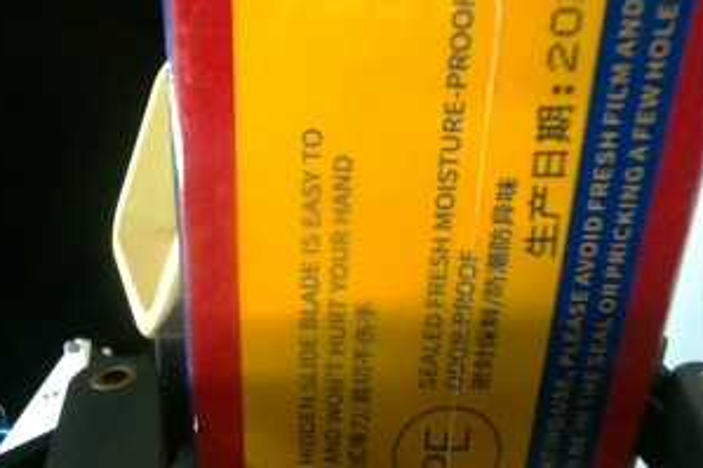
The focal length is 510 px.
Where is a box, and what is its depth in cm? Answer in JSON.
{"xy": [424, 238], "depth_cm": 6.4}
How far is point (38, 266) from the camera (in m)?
1.025
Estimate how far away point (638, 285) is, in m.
0.066
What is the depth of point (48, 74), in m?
0.905
